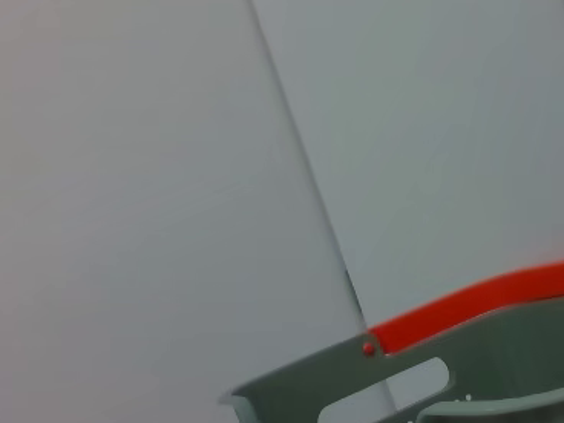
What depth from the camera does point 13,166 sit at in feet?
2.864

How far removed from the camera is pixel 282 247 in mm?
949

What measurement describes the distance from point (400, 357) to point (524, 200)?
0.152 meters

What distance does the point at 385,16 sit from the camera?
2.558 ft

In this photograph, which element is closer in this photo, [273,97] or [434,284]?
[434,284]

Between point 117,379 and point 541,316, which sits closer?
point 541,316

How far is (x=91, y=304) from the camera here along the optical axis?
2.877 ft

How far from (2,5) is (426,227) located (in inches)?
17.27

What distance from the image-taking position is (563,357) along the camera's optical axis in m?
0.655

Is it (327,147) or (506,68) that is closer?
(506,68)

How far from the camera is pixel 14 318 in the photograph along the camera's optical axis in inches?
33.56

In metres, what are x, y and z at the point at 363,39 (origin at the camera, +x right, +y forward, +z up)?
(0.072, 0.815, 0.151)

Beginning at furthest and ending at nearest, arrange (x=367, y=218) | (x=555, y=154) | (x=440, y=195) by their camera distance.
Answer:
1. (x=367, y=218)
2. (x=440, y=195)
3. (x=555, y=154)

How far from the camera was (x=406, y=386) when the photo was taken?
96.0 centimetres

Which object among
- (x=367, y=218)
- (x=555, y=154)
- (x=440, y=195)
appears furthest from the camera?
(x=367, y=218)

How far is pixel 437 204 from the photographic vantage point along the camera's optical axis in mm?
788

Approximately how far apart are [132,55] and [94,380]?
31.3cm

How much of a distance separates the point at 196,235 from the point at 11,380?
214mm

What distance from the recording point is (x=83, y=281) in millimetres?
878

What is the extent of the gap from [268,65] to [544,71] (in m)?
0.391

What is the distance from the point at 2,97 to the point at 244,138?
22.7 centimetres

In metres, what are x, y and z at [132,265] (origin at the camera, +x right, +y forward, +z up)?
(-0.141, 0.895, -0.052)

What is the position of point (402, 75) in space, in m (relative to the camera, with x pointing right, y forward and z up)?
(0.101, 0.782, 0.115)
